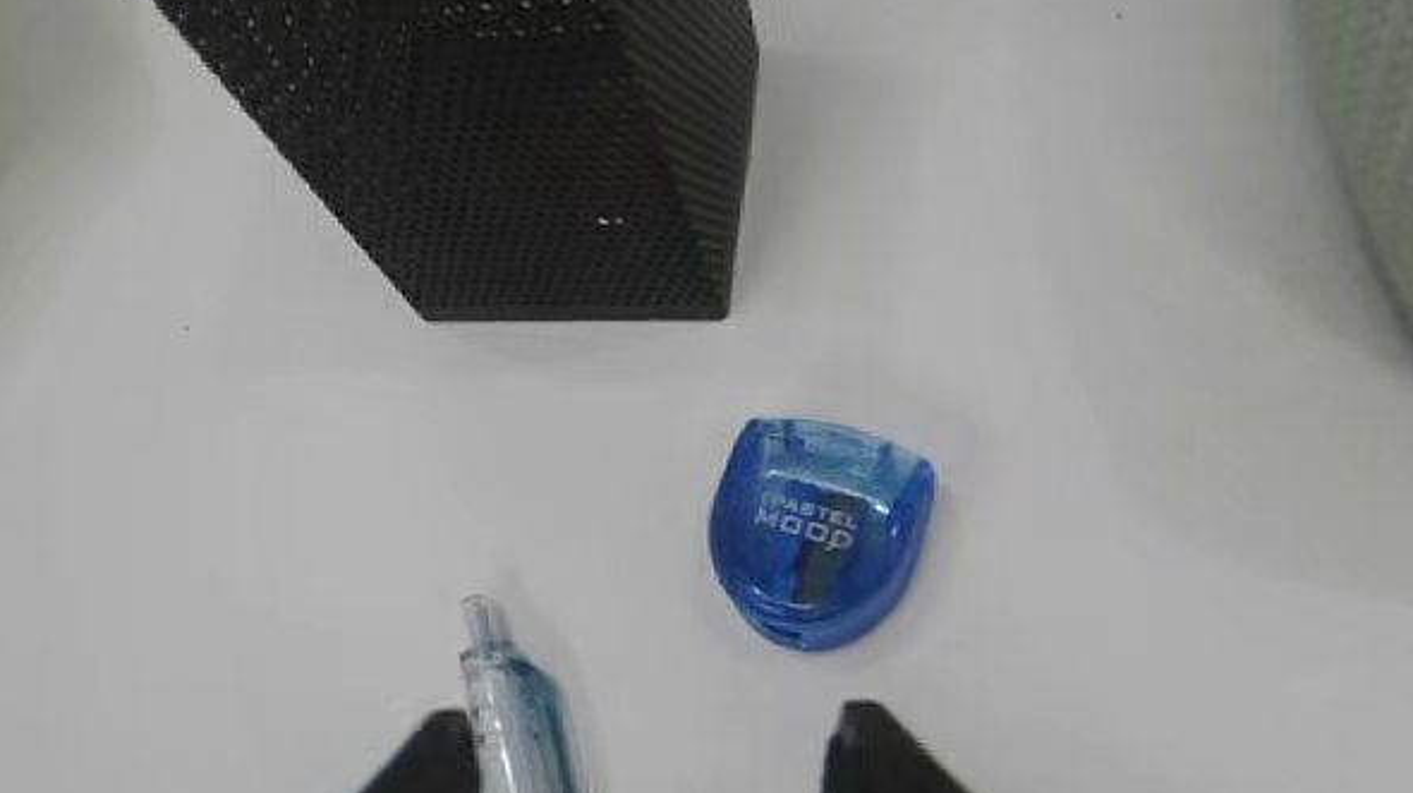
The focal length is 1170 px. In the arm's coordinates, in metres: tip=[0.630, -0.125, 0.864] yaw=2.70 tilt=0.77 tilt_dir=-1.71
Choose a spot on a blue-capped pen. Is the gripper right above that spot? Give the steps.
Blue-capped pen: at (535, 782)
Going straight down, the gripper lands at: (782, 789)
Gap right in the picture ≈ -0.044 m
Gap up in the picture ≈ 0.002 m
Picture right, in the arm's axes = (cos(yaw), sin(yaw)) = (cos(2.70), sin(2.70)) = (-0.904, 0.427)
Picture up, in the arm's axes = (-sin(yaw), cos(yaw)) = (-0.427, -0.904)
Move = gap right · picture right + gap up · picture up = -0.044 · (-0.904, 0.427) + 0.002 · (-0.427, -0.904) = (0.039, -0.021) m
New position = tip + move = (0.630, -0.125) + (0.039, -0.021) = (0.669, -0.146) m
Length of the move = √(0.039² + (-0.021)²) = 0.044 m
Lined up (within 0.02 m)? 0.044 ≥ 0.02, so no
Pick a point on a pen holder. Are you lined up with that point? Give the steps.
Pen holder: at (508, 109)
Going straight down, the gripper lands at: (782, 789)
Gap right in the picture ≈ -0.032 m
Gap up in the picture ≈ 0.107 m
Picture right, in the arm's axes = (cos(yaw), sin(yaw)) = (cos(2.70), sin(2.70)) = (-0.904, 0.427)
Picture up, in the arm's axes = (-sin(yaw), cos(yaw)) = (-0.427, -0.904)
Move = gap right · picture right + gap up · picture up = -0.032 · (-0.904, 0.427) + 0.107 · (-0.427, -0.904) = (-0.017, -0.110) m
New position = tip + move = (0.630, -0.125) + (-0.017, -0.110) = (0.613, -0.235) m
Length of the move = √((-0.017)² + (-0.110)²) = 0.111 m
Lined up (within 0.02 m)? 0.111 ≥ 0.02, so no
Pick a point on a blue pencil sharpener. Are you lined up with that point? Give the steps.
Blue pencil sharpener: at (822, 533)
Going straight down, the gripper lands at: (782, 789)
Gap right in the picture ≈ 0.010 m
Gap up in the picture ≈ 0.044 m
Picture right, in the arm's axes = (cos(yaw), sin(yaw)) = (cos(2.70), sin(2.70)) = (-0.904, 0.427)
Picture up, in the arm's axes = (-sin(yaw), cos(yaw)) = (-0.427, -0.904)
Move = gap right · picture right + gap up · picture up = 0.010 · (-0.904, 0.427) + 0.044 · (-0.427, -0.904) = (-0.028, -0.036) m
New position = tip + move = (0.630, -0.125) + (-0.028, -0.036) = (0.602, -0.161) m
Length of the move = √((-0.028)² + (-0.036)²) = 0.046 m
Lined up (within 0.02 m)? 0.046 ≥ 0.02, so no
